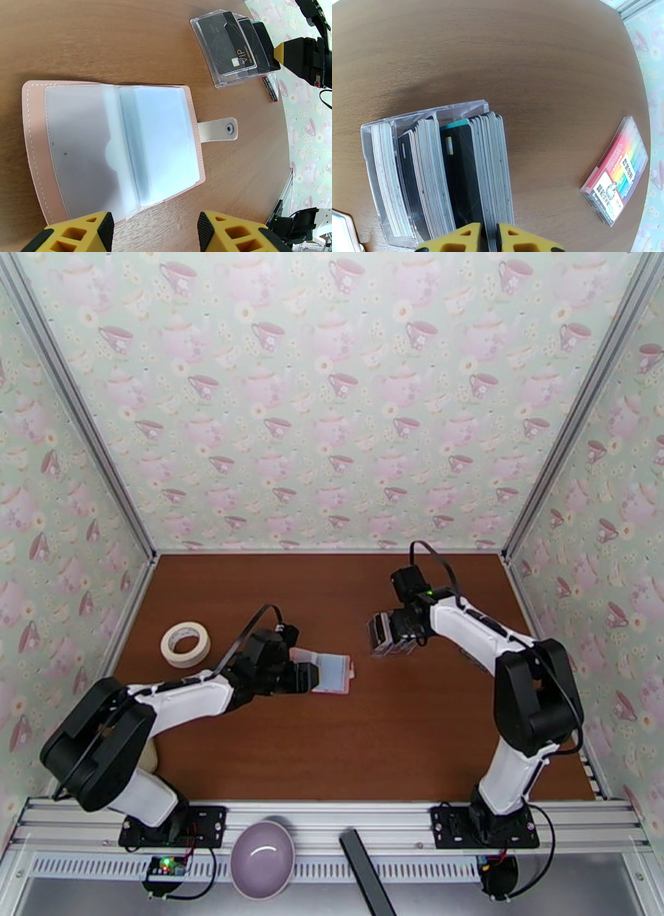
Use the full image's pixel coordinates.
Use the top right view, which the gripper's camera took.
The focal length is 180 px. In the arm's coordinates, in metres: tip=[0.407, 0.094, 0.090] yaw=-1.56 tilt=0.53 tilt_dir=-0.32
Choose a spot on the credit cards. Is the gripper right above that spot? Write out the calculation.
Credit cards: pixel (456, 174)
Spot straight below the gripper: (499, 224)
Offset right in the picture ≈ -0.023 m
Offset up in the picture ≈ 0.027 m
Picture right, in the arm's axes = (cos(yaw), sin(yaw)) = (cos(-1.56), sin(-1.56)) = (0.011, -1.000)
Picture up, in the arm's axes = (-sin(yaw), cos(yaw)) = (1.000, 0.011)
Move = offset right × picture right + offset up × picture up = -0.023 × (0.011, -1.000) + 0.027 × (1.000, 0.011) = (0.027, 0.023) m
Target = tip + move = (0.407, 0.094) + (0.027, 0.023) = (0.434, 0.117) m
Distance to move = √(0.027² + 0.023²) = 0.035 m
Lined up (within 0.02 m)? 0.035 ≥ 0.02, so no
